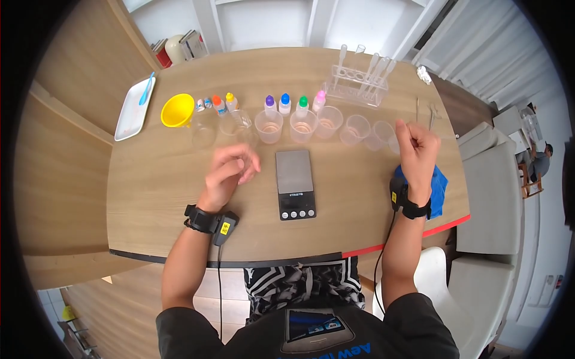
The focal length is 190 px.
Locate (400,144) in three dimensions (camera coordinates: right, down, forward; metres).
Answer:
(0.161, -0.059, 0.247)

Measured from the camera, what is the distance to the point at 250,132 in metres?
0.389

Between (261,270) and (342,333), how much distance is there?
285 millimetres

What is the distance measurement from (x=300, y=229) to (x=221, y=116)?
0.311 m

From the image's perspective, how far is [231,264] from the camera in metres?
0.338

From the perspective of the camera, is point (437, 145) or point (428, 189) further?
point (428, 189)

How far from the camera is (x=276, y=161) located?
1.192 feet

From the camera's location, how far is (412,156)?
0.777ft

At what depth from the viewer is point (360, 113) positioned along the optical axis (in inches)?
17.71

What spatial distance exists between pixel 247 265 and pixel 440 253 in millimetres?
882

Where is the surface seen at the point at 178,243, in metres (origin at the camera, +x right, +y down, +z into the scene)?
(-0.216, 0.111, 0.276)

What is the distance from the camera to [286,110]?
37.2 cm

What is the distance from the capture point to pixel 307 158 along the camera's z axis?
36.8 centimetres

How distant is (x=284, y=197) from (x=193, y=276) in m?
0.234

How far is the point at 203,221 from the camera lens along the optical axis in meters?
0.293

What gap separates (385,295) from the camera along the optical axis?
12.80 inches

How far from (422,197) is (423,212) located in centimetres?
2.9

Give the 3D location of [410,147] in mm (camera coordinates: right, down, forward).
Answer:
(174, -54, 238)

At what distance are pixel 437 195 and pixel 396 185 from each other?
177 millimetres
